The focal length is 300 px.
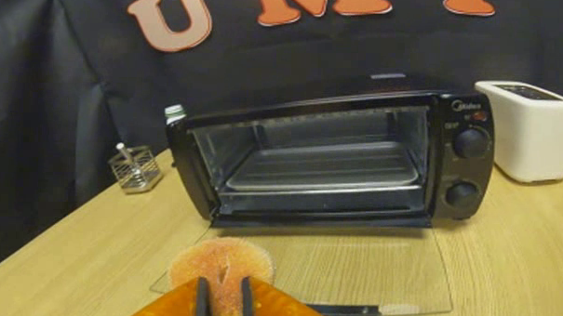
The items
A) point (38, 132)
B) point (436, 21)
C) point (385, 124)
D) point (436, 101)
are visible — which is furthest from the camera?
point (38, 132)

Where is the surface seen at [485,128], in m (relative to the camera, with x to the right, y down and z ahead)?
(0.205, -0.036, 0.252)

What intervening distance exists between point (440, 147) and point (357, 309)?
7.52 inches

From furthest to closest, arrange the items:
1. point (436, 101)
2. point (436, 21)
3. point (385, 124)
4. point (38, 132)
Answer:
point (38, 132), point (436, 21), point (385, 124), point (436, 101)

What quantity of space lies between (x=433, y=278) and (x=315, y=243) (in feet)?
0.50

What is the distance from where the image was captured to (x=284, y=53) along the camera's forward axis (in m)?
0.79

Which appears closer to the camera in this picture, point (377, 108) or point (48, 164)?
point (377, 108)

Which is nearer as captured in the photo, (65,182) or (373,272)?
(373,272)

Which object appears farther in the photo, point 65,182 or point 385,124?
point 65,182

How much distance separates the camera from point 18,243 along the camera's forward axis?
71.3 centimetres

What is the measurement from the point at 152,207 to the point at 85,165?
2.353 feet

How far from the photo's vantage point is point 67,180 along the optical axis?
0.95m

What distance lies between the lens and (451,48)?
2.133 ft

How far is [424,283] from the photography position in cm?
25.7

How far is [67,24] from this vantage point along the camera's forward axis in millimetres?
868

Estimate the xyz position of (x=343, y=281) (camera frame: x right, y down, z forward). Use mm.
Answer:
(69, 143, 287)

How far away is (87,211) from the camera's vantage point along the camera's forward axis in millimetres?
594

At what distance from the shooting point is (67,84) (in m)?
0.93

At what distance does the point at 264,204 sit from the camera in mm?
396

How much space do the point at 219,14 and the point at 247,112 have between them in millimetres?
606

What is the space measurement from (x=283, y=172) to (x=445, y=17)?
634 millimetres

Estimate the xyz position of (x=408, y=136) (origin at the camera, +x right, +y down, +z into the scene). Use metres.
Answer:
(0.180, -0.037, 0.404)

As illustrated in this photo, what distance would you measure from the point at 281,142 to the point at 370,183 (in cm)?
26.0
